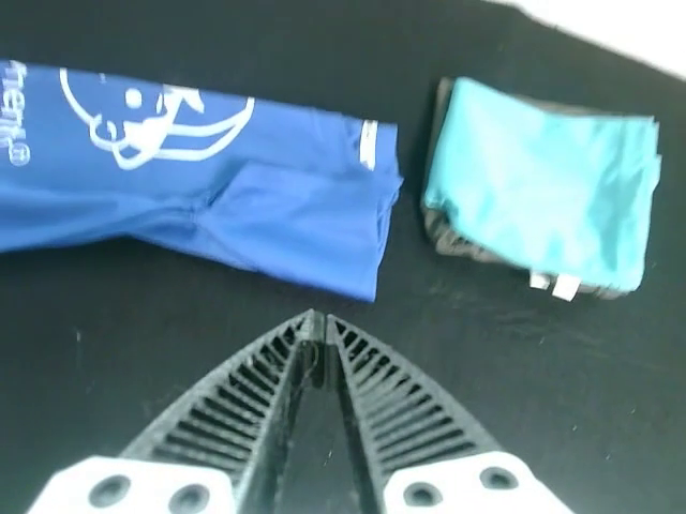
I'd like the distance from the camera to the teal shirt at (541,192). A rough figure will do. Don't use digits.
fourteen inches
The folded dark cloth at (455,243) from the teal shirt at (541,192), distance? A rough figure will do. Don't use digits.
three inches
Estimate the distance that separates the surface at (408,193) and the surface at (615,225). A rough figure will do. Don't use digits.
six inches
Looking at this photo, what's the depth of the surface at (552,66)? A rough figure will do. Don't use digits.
eighteen inches
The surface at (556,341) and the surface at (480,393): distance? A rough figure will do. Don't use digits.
three inches
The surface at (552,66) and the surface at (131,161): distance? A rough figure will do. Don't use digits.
fifteen inches
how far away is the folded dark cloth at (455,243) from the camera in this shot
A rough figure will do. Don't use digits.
fourteen inches
